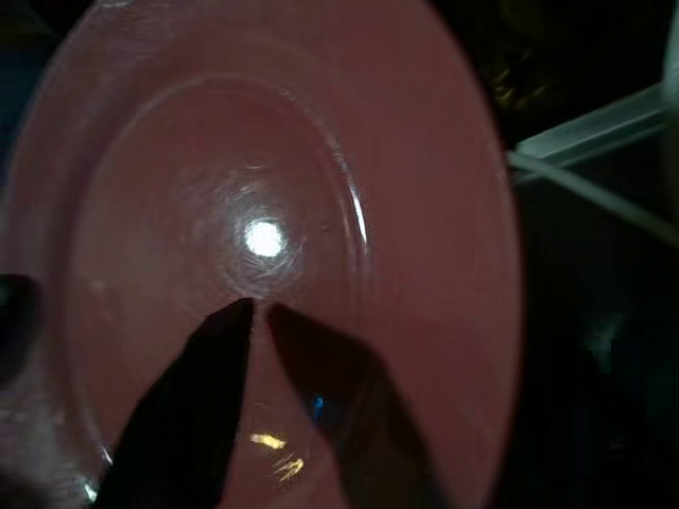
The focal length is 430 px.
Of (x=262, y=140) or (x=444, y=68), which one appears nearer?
(x=444, y=68)

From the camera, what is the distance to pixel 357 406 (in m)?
0.096

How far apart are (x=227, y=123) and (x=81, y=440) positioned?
0.124 m

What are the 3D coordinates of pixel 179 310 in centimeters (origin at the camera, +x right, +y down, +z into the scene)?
(-4.9, 2.0, 13.0)

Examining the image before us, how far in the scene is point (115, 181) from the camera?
15.7cm

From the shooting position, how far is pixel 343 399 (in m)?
0.099

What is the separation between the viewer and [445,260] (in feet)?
0.287

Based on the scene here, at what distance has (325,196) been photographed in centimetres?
11.1

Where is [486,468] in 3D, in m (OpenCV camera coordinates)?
(0.025, 0.037, 0.071)

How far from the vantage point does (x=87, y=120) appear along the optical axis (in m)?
0.157

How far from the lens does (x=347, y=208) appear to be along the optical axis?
0.105 meters

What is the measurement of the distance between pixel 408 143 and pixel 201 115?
7.4 cm

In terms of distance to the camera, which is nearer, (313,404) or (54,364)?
(313,404)

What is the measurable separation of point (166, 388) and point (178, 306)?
0.193 feet

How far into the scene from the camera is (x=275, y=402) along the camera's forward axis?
11.5 cm

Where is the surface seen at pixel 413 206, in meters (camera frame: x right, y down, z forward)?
(0.017, -0.009, 0.095)

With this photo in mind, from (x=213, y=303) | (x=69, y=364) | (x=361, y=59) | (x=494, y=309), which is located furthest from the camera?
(x=69, y=364)

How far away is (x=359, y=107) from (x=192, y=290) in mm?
72

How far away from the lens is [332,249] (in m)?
0.108

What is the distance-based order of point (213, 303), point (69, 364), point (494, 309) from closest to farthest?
point (494, 309) < point (213, 303) < point (69, 364)

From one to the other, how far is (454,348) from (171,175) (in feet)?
0.348

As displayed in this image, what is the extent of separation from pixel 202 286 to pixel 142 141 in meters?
0.062

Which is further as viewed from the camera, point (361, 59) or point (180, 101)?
point (180, 101)
